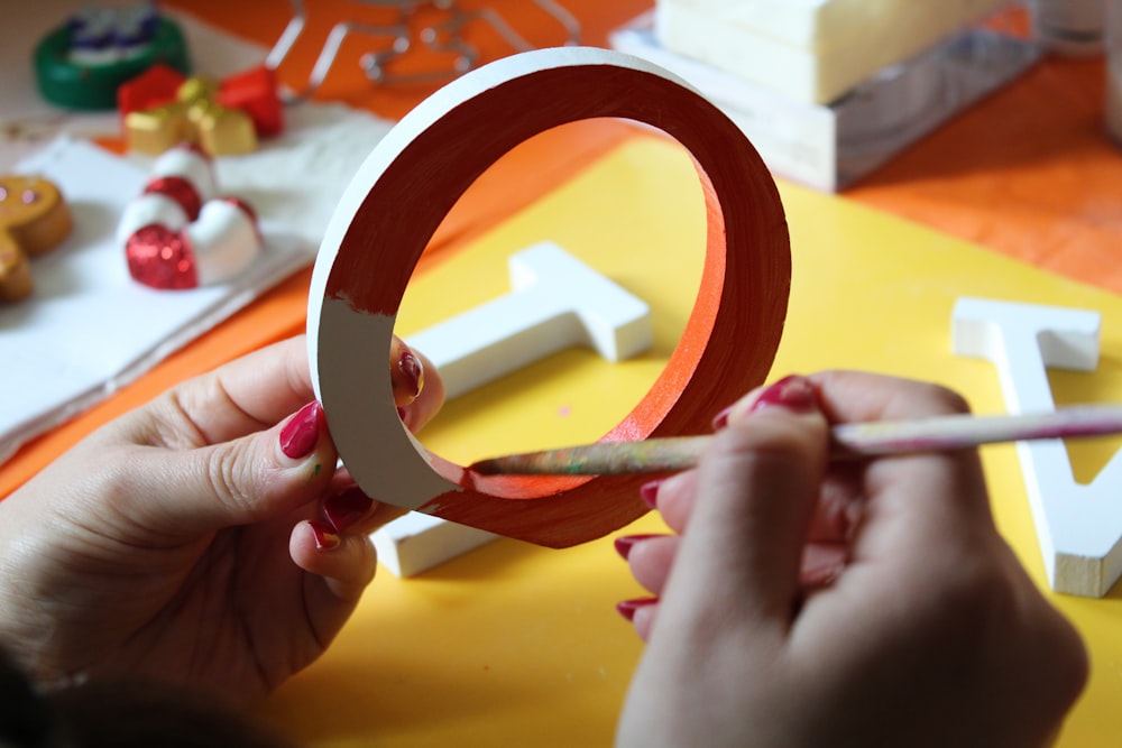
### Can I get the width of the wooden letter o in centimetres? No need to be exact.
10

### how far away is the gold gift box seen at (192, 123) from the wooden letter o seen at (429, 195)
(Unit: centimetres) No need to be exact.
29

### For the wooden letter o and the gold gift box seen at (192, 123), which is farther from the camera?
gold gift box

